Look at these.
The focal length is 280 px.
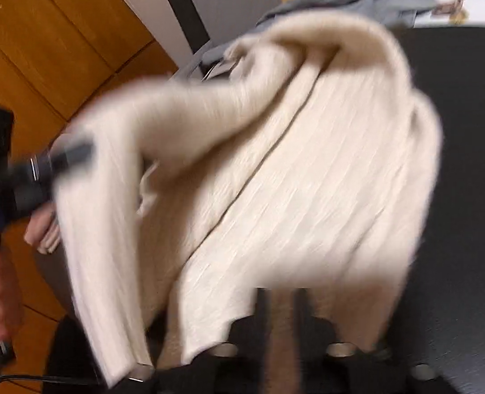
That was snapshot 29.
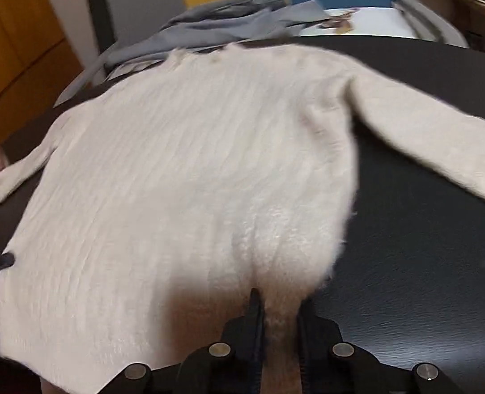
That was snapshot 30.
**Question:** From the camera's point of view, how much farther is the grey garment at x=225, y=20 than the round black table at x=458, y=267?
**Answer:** 638 mm.

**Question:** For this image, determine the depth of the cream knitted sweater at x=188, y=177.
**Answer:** 241 mm.

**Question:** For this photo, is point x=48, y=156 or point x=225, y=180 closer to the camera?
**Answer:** Point x=225, y=180.

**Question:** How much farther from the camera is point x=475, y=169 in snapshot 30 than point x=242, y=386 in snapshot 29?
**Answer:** 111 mm.

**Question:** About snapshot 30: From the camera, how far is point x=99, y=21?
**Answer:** 1008 mm.

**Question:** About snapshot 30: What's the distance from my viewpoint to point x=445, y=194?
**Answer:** 181 mm.

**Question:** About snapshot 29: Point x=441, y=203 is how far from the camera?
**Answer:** 148 mm.

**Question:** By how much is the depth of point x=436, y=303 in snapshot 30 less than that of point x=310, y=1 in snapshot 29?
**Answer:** 544 mm.

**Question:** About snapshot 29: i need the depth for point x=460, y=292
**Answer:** 111 mm.

